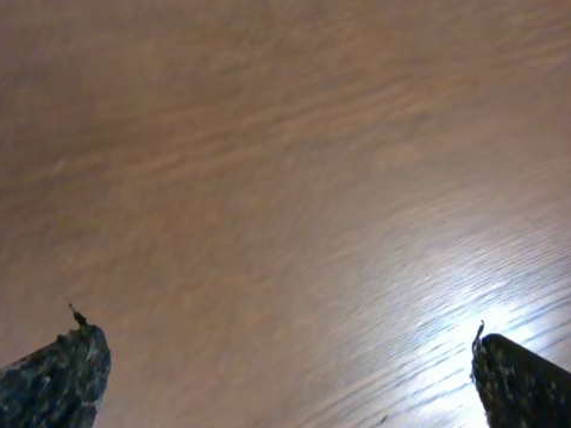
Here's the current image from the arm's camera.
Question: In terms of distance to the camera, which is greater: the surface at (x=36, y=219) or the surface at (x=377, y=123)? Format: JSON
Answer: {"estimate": "surface at (x=377, y=123)"}

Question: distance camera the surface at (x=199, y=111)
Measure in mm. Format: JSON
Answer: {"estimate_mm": 191}

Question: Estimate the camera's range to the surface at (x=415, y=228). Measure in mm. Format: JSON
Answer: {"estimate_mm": 215}

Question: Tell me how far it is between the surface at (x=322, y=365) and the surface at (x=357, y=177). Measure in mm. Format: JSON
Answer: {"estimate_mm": 101}

